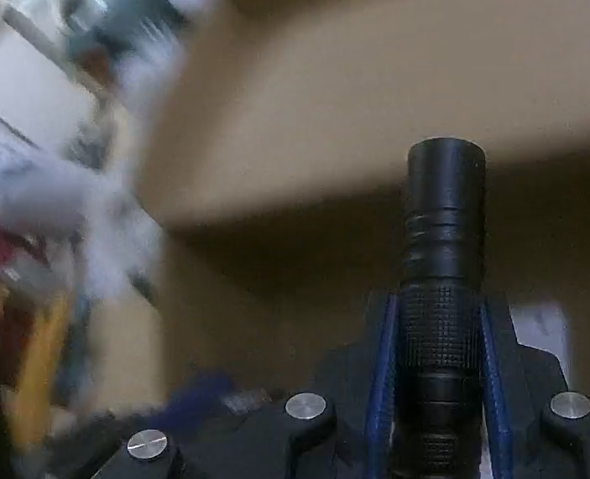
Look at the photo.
Say the depth of the point at [91, 158].

233.7 cm

Would you say the flashlight at [442, 310] lies more than 20 cm from where the camera is? Answer yes or no.

no

Guess how far the point at [164, 72] is from the lens.

35.2 cm

quick q: the point at [439, 174] under 6 cm from the cam? Answer yes or no.

no

